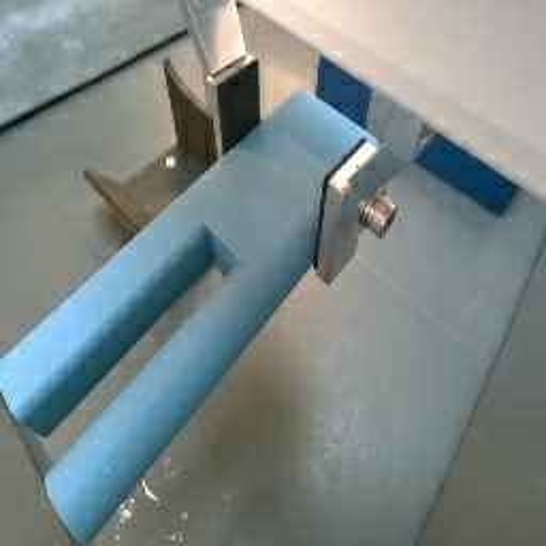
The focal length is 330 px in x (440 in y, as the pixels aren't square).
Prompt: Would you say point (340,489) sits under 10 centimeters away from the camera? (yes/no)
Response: no

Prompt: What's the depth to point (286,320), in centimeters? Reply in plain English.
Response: The estimated depth of point (286,320) from the camera is 26.1 centimeters.

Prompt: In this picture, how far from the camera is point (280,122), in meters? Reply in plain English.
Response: The estimated depth of point (280,122) from the camera is 0.154 meters.

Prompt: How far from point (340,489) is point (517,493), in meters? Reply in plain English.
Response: The vector from point (517,493) to point (340,489) has a length of 0.092 meters.

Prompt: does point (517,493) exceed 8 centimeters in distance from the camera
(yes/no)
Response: yes

